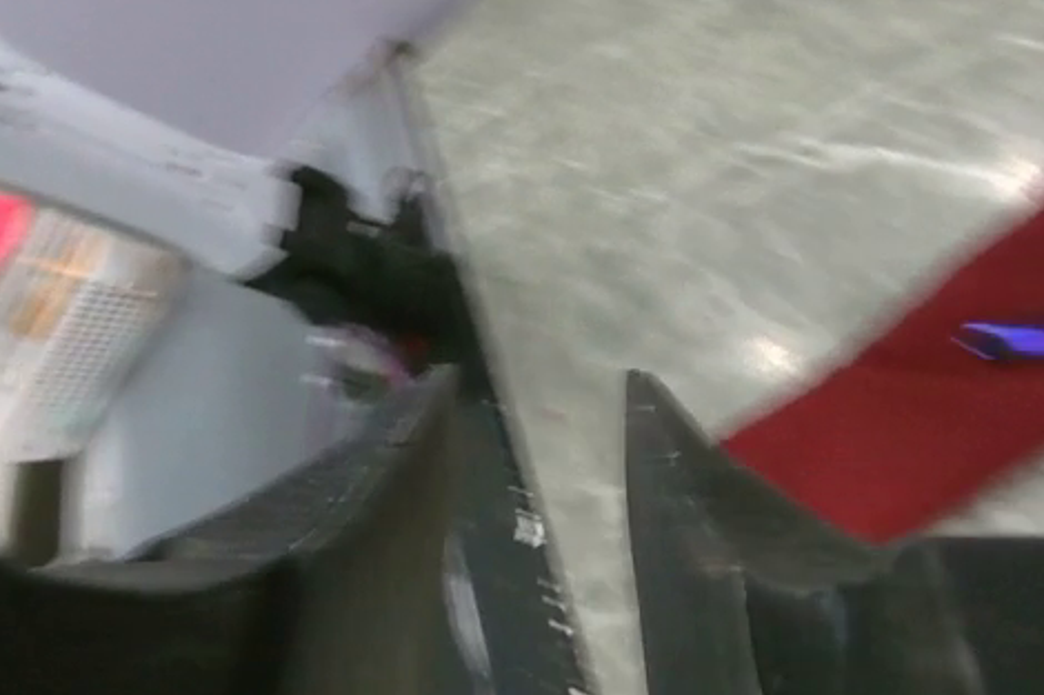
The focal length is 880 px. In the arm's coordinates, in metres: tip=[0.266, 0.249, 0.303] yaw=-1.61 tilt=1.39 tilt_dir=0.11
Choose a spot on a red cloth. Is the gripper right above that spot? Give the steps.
Red cloth: at (918, 422)
Going straight down, the gripper lands at: (1008, 581)
Gap right in the image ≈ -0.018 m
Gap up in the image ≈ 0.065 m
Image right, in the arm's axes = (cos(yaw), sin(yaw)) = (cos(-1.61), sin(-1.61)) = (-0.039, -0.999)
Image up, in the arm's axes = (-sin(yaw), cos(yaw)) = (0.999, -0.039)
Move = gap right * image right + gap up * image up = -0.018 * (-0.039, -0.999) + 0.065 * (0.999, -0.039) = (0.066, 0.015) m
Goal = tip + move = (0.266, 0.249) + (0.066, 0.015) = (0.332, 0.264) m
Distance to move = sqrt(0.066^2 + 0.015^2) = 0.068 m
Lined up (within 0.02 m)? 0.068 >= 0.02, so no
